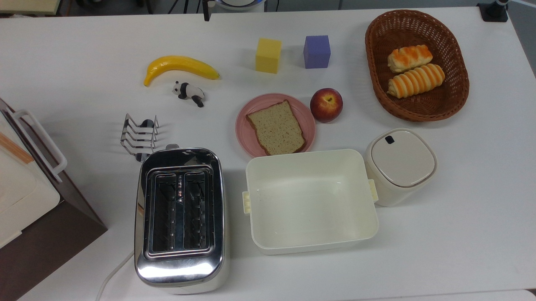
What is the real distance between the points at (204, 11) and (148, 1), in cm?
8.9
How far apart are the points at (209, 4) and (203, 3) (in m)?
0.009
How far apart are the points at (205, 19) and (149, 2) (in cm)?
9.1
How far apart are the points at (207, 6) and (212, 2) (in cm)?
1.1
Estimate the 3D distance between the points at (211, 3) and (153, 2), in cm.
10.2
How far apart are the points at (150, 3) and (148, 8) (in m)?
0.009
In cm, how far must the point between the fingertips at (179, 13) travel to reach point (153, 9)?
4.3
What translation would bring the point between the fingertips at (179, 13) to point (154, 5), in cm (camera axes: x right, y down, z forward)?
-4.1, -1.3, -0.1
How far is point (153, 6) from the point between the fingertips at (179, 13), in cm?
4.3
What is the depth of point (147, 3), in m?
0.593
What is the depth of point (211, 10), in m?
0.593
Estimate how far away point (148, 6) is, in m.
0.597
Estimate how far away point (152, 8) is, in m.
0.606
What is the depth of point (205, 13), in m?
0.593
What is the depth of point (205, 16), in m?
0.599
